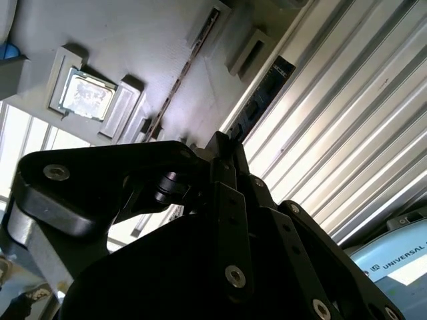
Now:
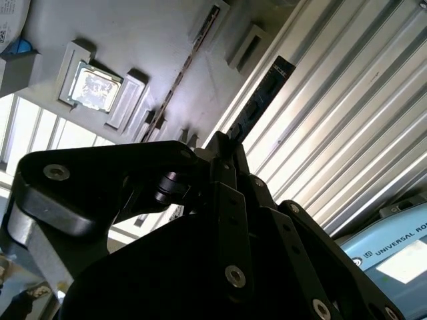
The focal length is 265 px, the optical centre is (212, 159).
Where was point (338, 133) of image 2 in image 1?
[344, 142]
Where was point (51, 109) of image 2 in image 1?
[42, 117]
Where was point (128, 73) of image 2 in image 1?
[122, 79]
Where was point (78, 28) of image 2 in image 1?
[69, 32]
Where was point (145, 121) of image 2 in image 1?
[141, 130]
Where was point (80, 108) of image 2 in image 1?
[72, 116]
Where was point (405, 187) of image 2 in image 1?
[412, 198]
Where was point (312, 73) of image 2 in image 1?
[318, 80]
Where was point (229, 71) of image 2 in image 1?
[229, 78]
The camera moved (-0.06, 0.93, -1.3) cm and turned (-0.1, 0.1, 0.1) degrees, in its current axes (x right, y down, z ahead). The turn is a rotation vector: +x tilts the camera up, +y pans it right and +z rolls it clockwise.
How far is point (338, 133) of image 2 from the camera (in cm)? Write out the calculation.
In image 1: (344, 142)
Lens distortion: small
Without the rotation = (344, 142) rotated by (0.1, -0.1, -0.1) degrees = (343, 141)
Disparity in y = 141 - 133 = 8 px, too small to triangulate
Estimated depth ≈ 26.3 cm
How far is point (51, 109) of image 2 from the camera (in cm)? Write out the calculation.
In image 1: (42, 117)
Lens distortion: small
Without the rotation = (42, 117) rotated by (0.1, -0.1, -0.1) degrees = (41, 117)
Disparity in x = 41 - 51 = -10 px
Pixels from centre = 41 - 212 = -171 px
Depth = (focal length * move right - pixels from centre * move ahead) / disparity = (265 * (-0.06) - (-171) * (-1.3)) / (-10) = (-15.9 - 222.3) / (-10) = -238.2 / (-10) = 23.8 cm
